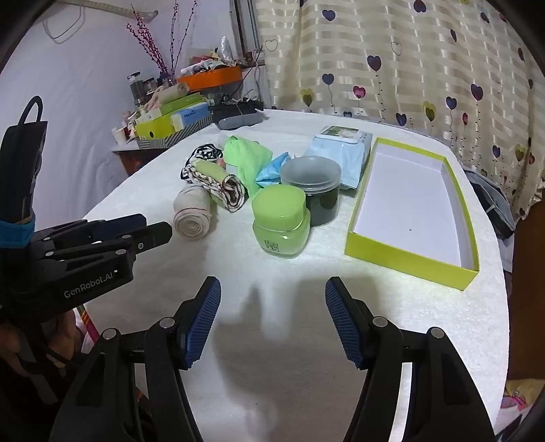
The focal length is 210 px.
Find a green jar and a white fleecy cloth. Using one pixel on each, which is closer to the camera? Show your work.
Green jar: pixel (281, 212), depth ≈ 18.0 cm
White fleecy cloth: pixel (191, 203), depth ≈ 23.6 cm
Compare the depths: 18.0 < 23.6
Answer: green jar
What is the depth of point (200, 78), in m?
0.703
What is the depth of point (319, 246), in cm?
22.2
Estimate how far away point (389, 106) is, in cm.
57.8
